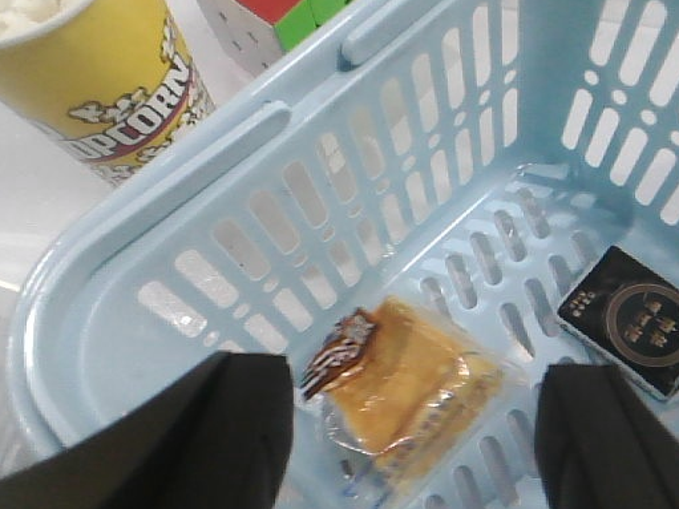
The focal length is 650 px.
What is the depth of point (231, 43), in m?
0.454
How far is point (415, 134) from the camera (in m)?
0.332
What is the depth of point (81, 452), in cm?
7.9
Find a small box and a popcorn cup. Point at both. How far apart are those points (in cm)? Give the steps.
Small box: pixel (654, 330), depth ~ 35.8 cm
Popcorn cup: pixel (102, 76), depth ~ 32.6 cm
Difference in the image plane ~ 31.4 cm
Depth difference = 35.8 - 32.6 = 3.2 cm
Total distance = sqrt(difference in the image plane**2 + depth difference**2) = sqrt(31.4**2 + 3.2**2) = 31.6 cm
